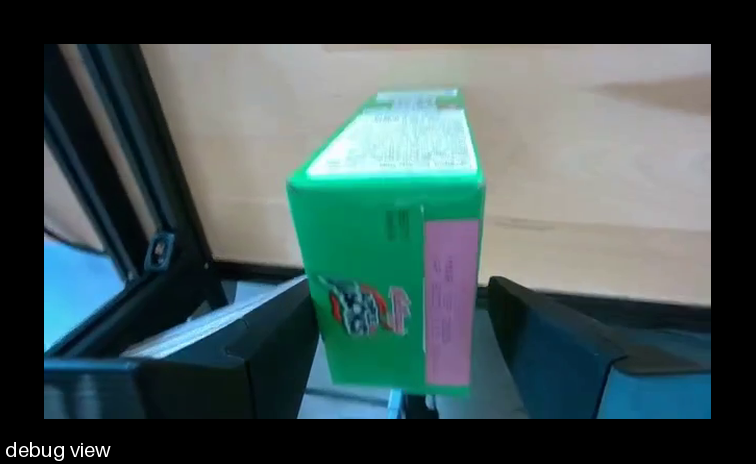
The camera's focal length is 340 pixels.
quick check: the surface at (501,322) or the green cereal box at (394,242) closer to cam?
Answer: The green cereal box at (394,242) is nearer.
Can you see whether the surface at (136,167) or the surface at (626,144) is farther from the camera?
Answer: It's the surface at (136,167).
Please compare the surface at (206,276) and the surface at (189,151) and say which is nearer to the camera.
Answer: The surface at (189,151) is nearer.
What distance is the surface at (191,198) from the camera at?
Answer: Approximately 22.6 cm.
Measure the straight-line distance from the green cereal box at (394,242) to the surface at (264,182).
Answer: It comes to 16.4 cm.
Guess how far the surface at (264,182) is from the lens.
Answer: That's 21.1 cm.
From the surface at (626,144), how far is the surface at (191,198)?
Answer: roughly 25.5 cm
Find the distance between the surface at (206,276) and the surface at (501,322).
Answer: Roughly 21.8 cm in a straight line.
